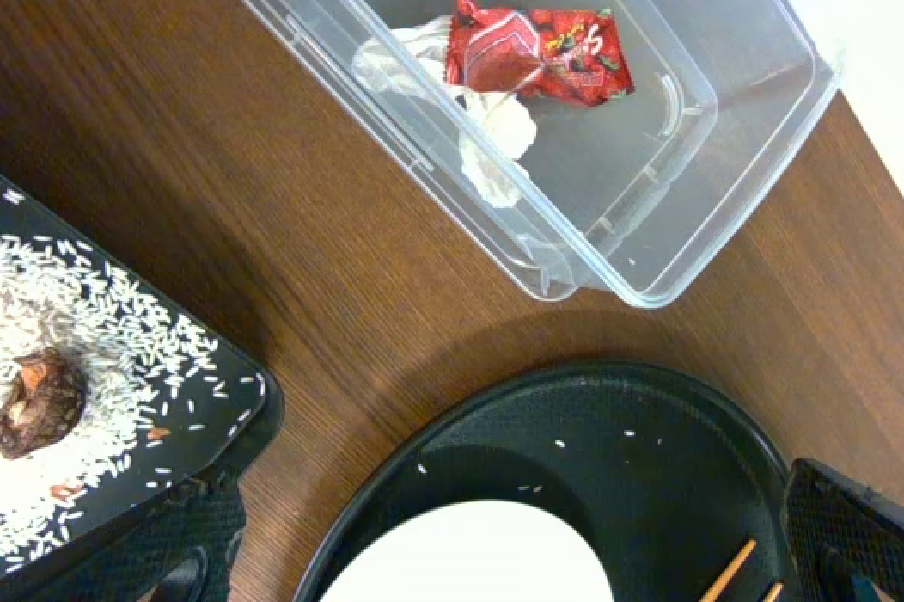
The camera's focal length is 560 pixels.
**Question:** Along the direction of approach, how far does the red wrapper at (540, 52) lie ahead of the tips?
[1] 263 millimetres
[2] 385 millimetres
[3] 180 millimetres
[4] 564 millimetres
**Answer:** [1] 263 millimetres

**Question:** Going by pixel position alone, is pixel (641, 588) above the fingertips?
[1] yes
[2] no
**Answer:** [2] no

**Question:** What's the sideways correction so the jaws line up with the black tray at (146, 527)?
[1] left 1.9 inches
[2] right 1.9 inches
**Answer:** [1] left 1.9 inches

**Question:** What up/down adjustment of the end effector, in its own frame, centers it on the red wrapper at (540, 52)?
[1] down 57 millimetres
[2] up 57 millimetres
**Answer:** [2] up 57 millimetres

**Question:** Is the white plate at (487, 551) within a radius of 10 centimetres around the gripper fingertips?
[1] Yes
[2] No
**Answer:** [2] No

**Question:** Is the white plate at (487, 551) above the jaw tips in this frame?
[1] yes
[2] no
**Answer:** [2] no

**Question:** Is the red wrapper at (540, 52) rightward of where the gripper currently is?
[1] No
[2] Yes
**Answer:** [2] Yes

